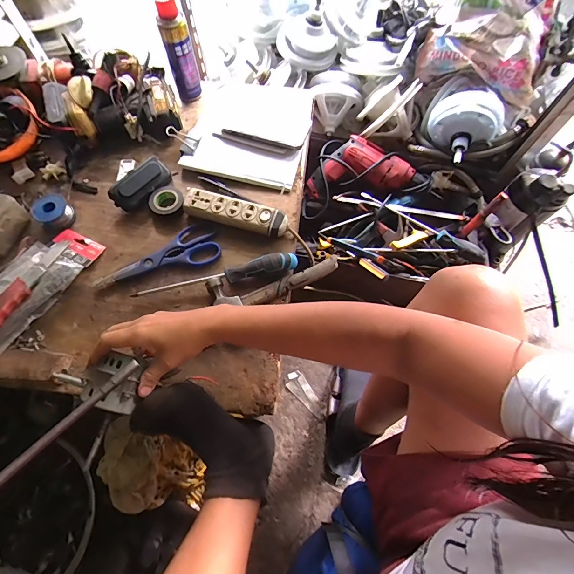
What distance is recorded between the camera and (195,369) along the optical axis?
48.1 cm

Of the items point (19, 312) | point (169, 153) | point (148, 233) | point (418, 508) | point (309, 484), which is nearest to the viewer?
point (418, 508)

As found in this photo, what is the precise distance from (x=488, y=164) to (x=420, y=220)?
195mm

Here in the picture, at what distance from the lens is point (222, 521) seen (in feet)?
1.192

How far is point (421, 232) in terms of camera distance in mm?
753

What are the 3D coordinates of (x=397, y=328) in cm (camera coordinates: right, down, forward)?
(11.1, 4.1, 33.1)

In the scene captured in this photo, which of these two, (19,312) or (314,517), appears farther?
(314,517)

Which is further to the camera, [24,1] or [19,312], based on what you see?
[24,1]

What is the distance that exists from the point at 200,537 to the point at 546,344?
896 mm

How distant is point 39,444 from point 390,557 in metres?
0.440

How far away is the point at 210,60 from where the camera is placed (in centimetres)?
84.1

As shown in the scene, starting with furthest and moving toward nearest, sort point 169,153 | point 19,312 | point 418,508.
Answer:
point 169,153
point 19,312
point 418,508

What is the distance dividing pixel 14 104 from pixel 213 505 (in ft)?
2.310

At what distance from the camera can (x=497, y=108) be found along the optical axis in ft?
2.187

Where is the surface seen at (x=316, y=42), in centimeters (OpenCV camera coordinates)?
(6.7, -55.9, 75.6)

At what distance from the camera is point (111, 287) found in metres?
0.527

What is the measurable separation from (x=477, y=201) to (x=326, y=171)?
14.01 inches

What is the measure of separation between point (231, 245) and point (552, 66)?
2.329ft

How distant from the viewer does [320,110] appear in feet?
2.620

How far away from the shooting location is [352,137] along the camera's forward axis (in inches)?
30.34

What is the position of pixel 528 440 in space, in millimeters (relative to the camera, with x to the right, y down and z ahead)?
(165, 105, 226)

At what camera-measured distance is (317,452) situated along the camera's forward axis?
732 millimetres

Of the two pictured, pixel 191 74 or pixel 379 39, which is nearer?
pixel 191 74
